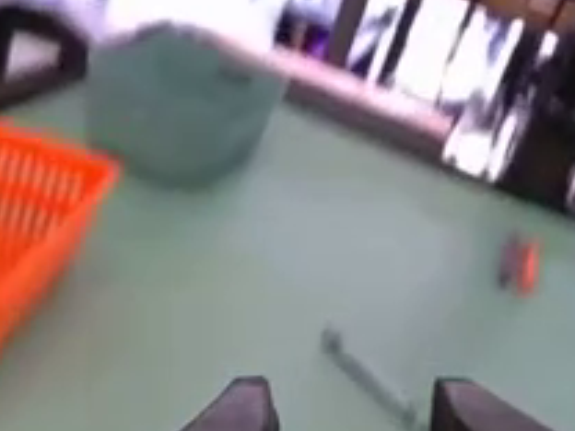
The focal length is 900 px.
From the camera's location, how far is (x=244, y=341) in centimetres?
48.3

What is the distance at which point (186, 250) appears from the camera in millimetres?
547

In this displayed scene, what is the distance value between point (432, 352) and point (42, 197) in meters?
0.24

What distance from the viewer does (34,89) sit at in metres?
0.65

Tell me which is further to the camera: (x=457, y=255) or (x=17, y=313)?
(x=457, y=255)

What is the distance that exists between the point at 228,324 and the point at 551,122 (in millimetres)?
374

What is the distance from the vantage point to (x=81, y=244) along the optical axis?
51.8 centimetres

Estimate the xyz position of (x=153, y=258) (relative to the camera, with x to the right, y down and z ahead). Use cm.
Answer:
(-8.0, 2.6, 52.9)

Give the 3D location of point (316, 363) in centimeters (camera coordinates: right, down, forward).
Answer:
(1.5, 8.1, 48.5)

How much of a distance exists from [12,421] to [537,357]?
0.33 meters

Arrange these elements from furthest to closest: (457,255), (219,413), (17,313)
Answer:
(457,255) > (17,313) > (219,413)

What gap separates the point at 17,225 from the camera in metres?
0.48

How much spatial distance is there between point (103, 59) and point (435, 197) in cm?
29.2

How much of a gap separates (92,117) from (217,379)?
0.24 metres

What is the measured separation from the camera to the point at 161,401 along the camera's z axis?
1.381 ft

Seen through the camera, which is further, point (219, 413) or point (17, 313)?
point (17, 313)

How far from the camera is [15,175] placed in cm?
48.0

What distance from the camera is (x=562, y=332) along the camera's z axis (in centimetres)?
59.6

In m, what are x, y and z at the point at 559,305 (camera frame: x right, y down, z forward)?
(0.192, 0.064, 0.633)

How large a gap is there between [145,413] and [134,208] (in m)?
0.19

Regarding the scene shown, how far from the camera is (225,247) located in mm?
565

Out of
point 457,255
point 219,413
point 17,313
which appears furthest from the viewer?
point 457,255
